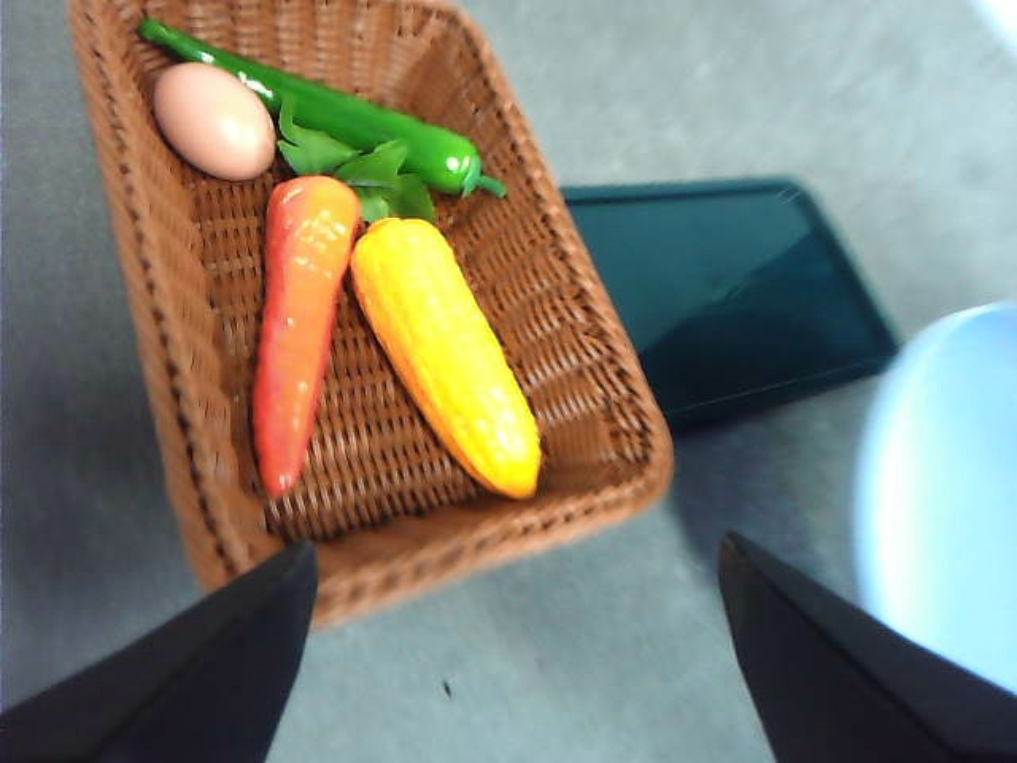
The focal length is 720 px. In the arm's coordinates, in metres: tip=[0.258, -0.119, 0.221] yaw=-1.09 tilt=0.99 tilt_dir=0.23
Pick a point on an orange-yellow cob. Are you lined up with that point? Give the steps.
Orange-yellow cob: pixel (444, 352)
Spot straight below the gripper: (336, 727)
Offset right in the picture ≈ 0.015 m
Offset up in the picture ≈ 0.137 m
Picture right, in the arm's axes = (cos(yaw), sin(yaw)) = (cos(-1.09), sin(-1.09)) = (0.462, -0.887)
Picture up, in the arm's axes = (-sin(yaw), cos(yaw)) = (0.887, 0.462)
Move = offset right * picture right + offset up * picture up = 0.015 * (0.462, -0.887) + 0.137 * (0.887, 0.462) = (0.128, 0.050) m
Target = tip + move = (0.258, -0.119) + (0.128, 0.050) = (0.386, -0.069) m
Distance to move = sqrt(0.128^2 + 0.050^2) = 0.137 m
Lined up (within 0.02 m)? 0.137 >= 0.02, so no
